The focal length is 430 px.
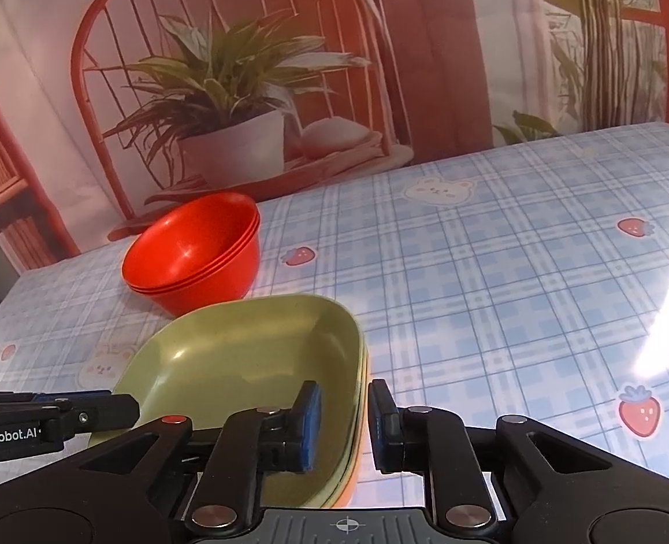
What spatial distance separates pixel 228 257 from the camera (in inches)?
11.24

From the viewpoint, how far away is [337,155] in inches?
21.64

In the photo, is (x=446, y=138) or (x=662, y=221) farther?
(x=446, y=138)

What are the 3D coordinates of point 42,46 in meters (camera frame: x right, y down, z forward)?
(-0.387, -0.301, 0.416)

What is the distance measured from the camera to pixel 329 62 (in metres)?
0.469

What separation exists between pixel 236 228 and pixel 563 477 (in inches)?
12.70

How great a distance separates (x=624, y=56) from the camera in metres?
0.427

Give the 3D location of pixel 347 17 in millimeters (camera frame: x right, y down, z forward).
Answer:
(13, -290, 433)

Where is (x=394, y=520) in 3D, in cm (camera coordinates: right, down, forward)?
(0.9, 3.6, 5.5)

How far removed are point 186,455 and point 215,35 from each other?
1.607ft

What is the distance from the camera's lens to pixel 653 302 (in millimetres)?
216

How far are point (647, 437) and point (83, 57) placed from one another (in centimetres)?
65.5

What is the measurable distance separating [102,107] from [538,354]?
1.847 feet

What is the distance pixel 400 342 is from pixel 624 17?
52.0 cm

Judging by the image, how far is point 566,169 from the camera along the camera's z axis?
0.350 metres

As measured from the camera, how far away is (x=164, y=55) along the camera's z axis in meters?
0.447

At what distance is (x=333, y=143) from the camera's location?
1.767 ft

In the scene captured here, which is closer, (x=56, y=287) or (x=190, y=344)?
(x=190, y=344)

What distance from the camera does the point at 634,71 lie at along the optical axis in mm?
435

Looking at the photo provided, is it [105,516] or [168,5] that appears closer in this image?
[105,516]

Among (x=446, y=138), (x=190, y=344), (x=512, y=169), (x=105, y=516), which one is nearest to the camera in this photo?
(x=105, y=516)

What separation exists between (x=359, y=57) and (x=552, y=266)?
0.341 metres

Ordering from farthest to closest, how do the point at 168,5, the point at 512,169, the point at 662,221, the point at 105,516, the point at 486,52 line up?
the point at 486,52 → the point at 168,5 → the point at 512,169 → the point at 662,221 → the point at 105,516
